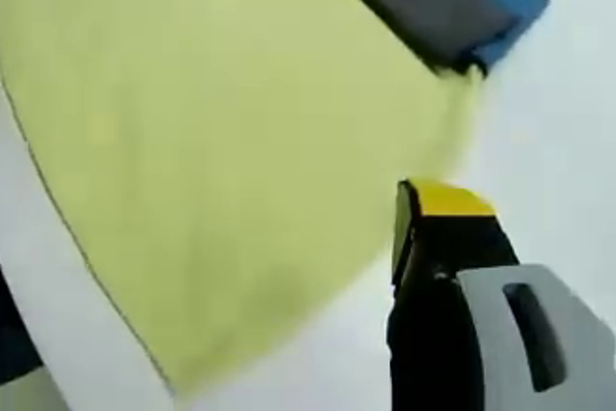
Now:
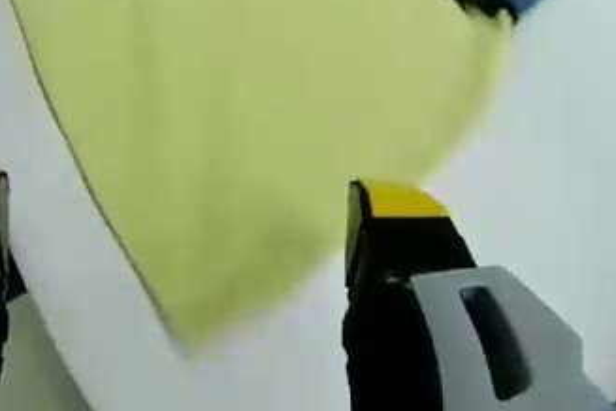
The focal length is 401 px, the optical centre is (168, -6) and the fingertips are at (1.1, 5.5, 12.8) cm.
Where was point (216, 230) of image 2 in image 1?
[206, 296]
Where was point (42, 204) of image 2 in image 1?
[50, 283]
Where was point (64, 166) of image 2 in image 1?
[68, 251]
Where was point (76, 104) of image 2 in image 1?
[74, 194]
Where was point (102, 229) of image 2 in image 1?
[105, 303]
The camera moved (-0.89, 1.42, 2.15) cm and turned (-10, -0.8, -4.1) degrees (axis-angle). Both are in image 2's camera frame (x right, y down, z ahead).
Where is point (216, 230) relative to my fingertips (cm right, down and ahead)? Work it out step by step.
Match in image 1: (206, 296)
Lens distortion: too large to triangulate
Depth by eye: about 13.4 cm
Right of the camera: about 1.9 cm
Down from the camera: about 9.0 cm
Offset = (right, down, depth) - fingertips = (1.9, 9.0, 13.4) - (1.1, 5.5, 12.8) = (0.8, 3.5, 0.6) cm
Between the fingers? no
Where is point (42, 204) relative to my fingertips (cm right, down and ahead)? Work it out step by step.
Match in image 1: (50, 283)
Lens distortion: too large to triangulate
Depth by eye: about 14.2 cm
Right of the camera: about -5.1 cm
Down from the camera: about 8.5 cm
Offset = (right, down, depth) - fingertips = (-5.1, 8.5, 14.2) - (1.1, 5.5, 12.8) = (-6.2, 3.0, 1.4) cm
Between the fingers? no
